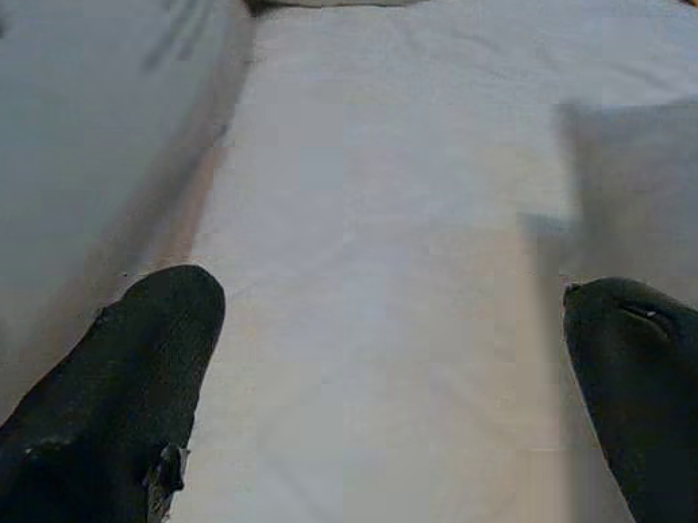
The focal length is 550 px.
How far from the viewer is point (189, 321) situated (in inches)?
3.42

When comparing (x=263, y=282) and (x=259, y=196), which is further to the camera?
(x=259, y=196)

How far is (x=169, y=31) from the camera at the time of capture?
1.641 feet

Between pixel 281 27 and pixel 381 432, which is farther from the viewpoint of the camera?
pixel 281 27

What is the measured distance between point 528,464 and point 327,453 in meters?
0.107

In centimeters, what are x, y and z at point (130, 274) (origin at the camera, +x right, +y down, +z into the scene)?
(-15.0, 0.9, 37.3)

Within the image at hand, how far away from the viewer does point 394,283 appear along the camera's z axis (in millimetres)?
401

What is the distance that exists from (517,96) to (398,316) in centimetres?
37.1

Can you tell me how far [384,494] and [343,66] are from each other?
582 millimetres

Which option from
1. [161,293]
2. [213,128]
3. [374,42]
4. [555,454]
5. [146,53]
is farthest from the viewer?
[374,42]

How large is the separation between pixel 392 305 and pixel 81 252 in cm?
20.3

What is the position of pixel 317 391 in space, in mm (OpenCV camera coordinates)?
(-19, 79, 331)

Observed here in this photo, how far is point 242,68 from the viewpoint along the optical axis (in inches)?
27.83

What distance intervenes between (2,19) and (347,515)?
1.051 ft

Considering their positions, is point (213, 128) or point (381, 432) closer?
point (381, 432)

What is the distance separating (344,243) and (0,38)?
26.1cm

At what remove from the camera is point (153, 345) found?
0.242 ft

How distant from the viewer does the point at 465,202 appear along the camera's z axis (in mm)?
472

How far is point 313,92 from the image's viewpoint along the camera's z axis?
26.27 inches

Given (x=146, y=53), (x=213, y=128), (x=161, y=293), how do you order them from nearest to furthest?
(x=161, y=293) < (x=146, y=53) < (x=213, y=128)

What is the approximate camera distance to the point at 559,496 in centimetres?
27.4

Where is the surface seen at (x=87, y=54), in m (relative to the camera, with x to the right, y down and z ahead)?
(-0.177, -0.140, 0.363)

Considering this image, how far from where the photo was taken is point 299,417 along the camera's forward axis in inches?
12.51
